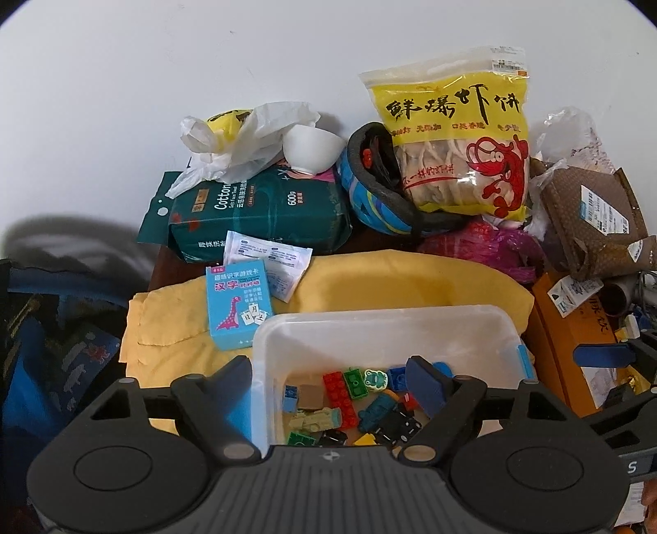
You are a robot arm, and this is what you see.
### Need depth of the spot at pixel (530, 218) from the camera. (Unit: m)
0.433 m

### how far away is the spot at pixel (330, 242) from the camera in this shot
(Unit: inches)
18.4 in

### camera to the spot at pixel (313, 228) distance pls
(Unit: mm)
444 mm

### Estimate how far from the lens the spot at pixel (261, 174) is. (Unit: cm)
47.2 cm

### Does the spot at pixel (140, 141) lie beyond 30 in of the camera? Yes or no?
no

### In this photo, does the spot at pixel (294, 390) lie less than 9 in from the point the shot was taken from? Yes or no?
no

